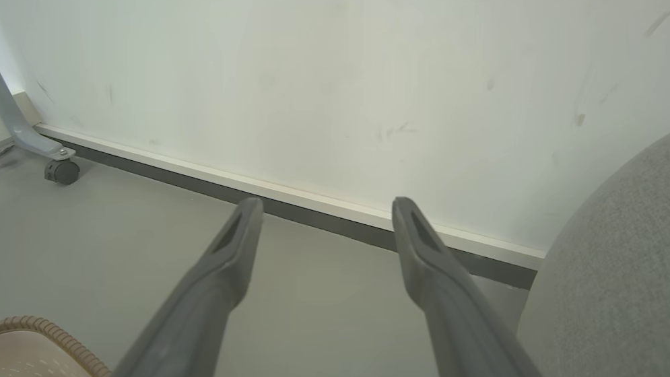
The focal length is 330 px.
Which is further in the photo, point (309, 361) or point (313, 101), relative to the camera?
point (313, 101)

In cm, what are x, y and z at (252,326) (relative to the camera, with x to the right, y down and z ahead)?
(-11.0, 18.3, 42.5)

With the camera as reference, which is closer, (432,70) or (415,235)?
(415,235)

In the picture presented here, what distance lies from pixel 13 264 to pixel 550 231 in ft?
2.720

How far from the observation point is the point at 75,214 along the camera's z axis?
2.098 ft

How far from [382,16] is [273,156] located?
0.876 feet

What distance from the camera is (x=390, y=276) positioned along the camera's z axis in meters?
0.476

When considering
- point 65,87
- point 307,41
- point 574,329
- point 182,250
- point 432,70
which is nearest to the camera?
point 574,329

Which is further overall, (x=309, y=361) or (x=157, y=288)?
(x=157, y=288)

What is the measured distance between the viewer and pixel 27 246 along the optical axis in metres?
0.570

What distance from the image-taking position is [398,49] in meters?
0.362

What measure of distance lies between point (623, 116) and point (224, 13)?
1.538 feet

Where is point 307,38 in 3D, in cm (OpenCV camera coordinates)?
(-3.4, -18.2, 40.3)

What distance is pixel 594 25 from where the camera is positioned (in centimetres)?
27.8

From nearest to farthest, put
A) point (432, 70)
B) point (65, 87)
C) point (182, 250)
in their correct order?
point (432, 70)
point (182, 250)
point (65, 87)

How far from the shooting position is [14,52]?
0.715 meters

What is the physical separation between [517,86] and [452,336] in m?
0.334

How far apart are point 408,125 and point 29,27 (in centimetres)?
78.2

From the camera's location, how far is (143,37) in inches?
20.50

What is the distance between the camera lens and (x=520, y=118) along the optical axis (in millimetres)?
342

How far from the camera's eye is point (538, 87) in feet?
1.053

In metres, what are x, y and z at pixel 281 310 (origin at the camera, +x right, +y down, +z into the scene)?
(-0.074, 0.168, 0.444)

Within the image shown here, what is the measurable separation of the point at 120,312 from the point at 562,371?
518mm
